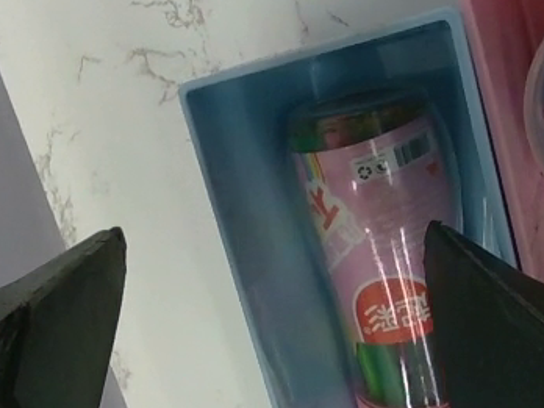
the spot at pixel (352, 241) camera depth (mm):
173
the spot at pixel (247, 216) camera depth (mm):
175
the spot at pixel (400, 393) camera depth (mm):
182
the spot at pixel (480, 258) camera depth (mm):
119
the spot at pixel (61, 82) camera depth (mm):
269
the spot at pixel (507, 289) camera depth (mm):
102
